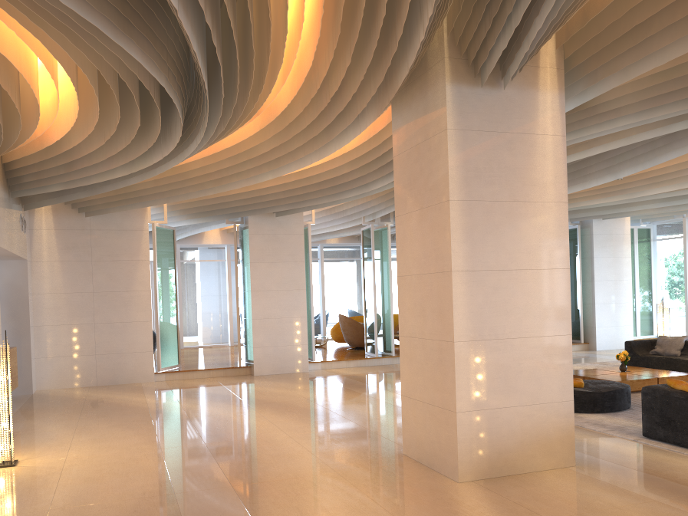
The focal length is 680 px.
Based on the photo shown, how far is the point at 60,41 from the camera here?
588cm

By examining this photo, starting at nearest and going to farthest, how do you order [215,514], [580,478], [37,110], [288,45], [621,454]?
[215,514] < [580,478] < [621,454] < [288,45] < [37,110]

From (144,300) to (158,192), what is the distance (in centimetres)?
312

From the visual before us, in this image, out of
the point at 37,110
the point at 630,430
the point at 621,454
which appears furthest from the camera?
the point at 37,110

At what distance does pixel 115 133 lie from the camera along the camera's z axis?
30.1ft

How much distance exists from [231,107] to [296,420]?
4.28 m

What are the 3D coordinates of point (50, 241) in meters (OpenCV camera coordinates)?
(-5.96, -0.31, 14.14)

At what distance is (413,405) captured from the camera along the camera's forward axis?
22.2ft

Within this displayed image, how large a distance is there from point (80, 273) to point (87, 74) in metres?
8.41

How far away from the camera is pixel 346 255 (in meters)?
23.9

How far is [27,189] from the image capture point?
1137 centimetres

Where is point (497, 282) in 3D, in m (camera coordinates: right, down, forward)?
(1.39, 0.22, 6.10)

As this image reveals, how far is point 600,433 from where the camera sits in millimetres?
7622

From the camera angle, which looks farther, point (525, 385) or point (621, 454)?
point (621, 454)

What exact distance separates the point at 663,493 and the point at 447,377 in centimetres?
200

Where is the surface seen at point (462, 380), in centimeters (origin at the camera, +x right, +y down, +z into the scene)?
(105, 109, 593)

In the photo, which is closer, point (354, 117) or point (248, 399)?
point (354, 117)

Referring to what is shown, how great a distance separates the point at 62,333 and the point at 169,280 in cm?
251

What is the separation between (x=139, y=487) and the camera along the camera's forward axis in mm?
6186

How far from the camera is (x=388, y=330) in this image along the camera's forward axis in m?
16.5

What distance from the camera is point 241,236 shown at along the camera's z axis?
628 inches

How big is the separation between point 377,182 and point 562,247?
5.60 metres
